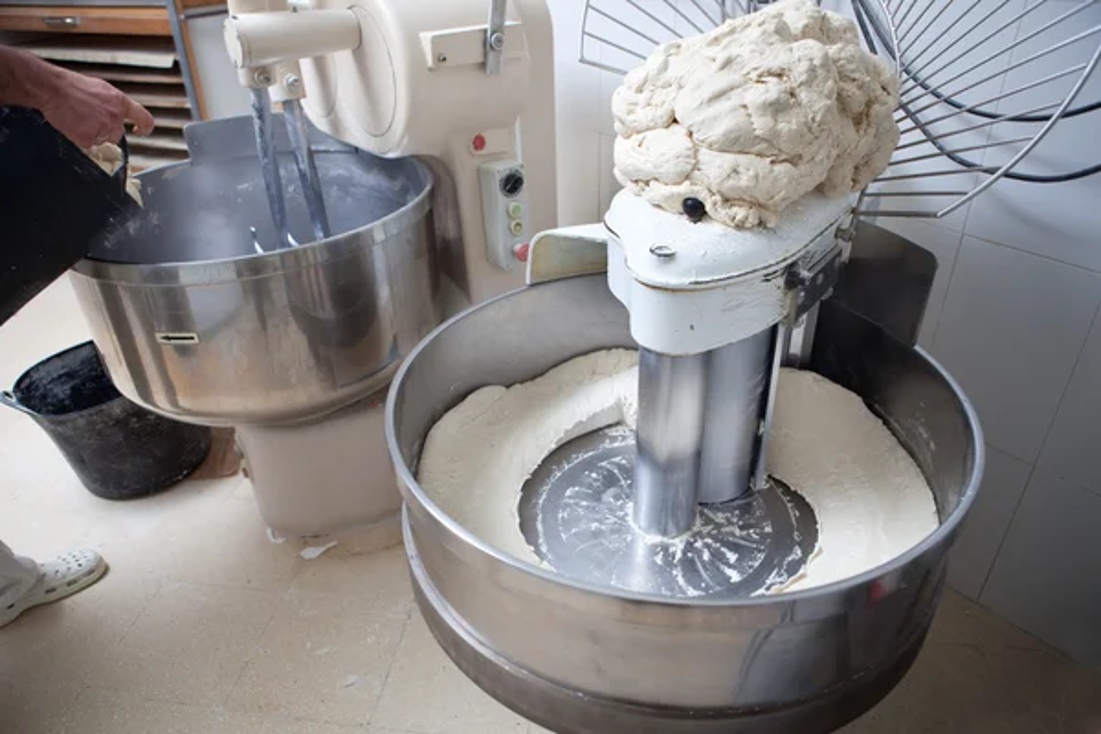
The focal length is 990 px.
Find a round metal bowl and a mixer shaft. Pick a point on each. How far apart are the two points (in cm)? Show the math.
Round metal bowl: pixel (272, 298), depth: about 206.9 cm
Mixer shaft: pixel (698, 430), depth: about 145.9 cm
Offset across the image: about 83.6 cm
Depth offset = 206.9 - 145.9 = 61.0 cm
Straight-line distance = sqrt(offset across the image^2 + depth offset^2) = sqrt(83.6^2 + 61.0^2) = 103.5 cm
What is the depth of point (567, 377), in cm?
186.6
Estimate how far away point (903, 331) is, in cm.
154.3
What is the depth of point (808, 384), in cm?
173.4
